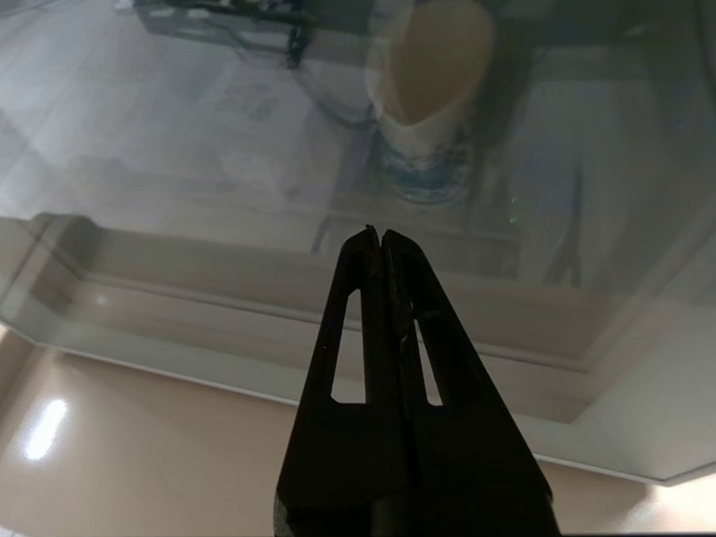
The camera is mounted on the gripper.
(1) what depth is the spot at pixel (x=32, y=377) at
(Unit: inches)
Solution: 13.4 in
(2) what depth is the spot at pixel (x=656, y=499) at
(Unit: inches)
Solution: 10.9 in
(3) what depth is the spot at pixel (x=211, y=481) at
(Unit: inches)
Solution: 11.6 in
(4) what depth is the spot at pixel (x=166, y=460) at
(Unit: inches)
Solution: 11.9 in
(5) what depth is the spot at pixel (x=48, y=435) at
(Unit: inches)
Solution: 12.5 in
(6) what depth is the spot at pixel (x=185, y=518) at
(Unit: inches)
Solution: 11.3 in
